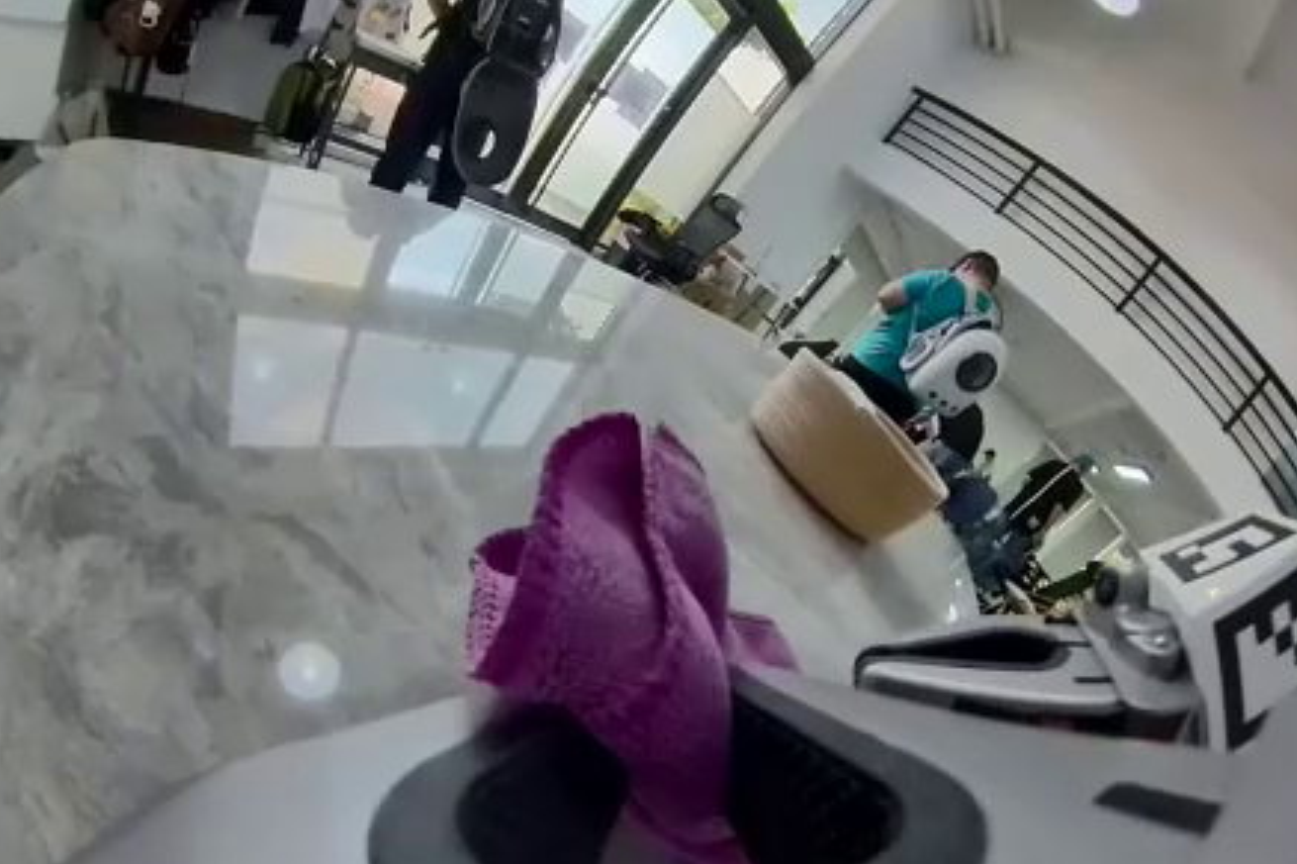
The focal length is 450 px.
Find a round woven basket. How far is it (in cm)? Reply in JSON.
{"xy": [847, 455], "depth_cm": 38.3}
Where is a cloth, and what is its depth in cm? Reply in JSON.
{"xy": [933, 298], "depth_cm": 171.3}
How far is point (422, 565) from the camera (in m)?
0.14
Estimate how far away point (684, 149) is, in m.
3.68
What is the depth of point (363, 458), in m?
0.15
